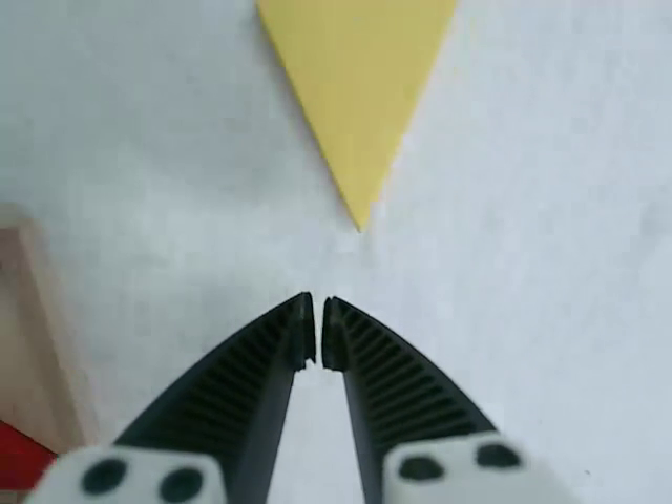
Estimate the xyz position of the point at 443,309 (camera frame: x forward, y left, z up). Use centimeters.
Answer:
(17.2, -4.1, -2.3)

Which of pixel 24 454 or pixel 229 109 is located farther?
pixel 24 454

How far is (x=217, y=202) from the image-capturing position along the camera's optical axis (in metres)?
0.159

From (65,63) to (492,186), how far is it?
140 millimetres

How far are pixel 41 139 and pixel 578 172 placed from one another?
0.566 ft

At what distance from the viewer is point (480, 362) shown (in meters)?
0.180

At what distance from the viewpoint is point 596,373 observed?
0.595ft

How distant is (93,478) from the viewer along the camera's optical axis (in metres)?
0.074

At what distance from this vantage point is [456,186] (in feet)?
0.515

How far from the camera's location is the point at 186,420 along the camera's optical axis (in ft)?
0.286

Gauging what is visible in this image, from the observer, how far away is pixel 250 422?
8.8 centimetres

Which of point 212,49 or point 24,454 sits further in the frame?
point 24,454

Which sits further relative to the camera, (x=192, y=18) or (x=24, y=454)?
(x=24, y=454)

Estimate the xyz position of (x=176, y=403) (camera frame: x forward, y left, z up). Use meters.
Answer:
(0.091, 0.029, -0.030)

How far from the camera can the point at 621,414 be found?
0.189m

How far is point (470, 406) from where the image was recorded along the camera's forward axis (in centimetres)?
9.1

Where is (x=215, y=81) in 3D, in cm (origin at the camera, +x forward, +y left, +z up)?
(14.7, 3.5, 5.0)

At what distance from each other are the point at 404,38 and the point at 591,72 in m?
0.057

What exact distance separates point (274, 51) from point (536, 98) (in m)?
0.081

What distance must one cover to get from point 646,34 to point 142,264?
174 millimetres

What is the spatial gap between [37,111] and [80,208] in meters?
0.033
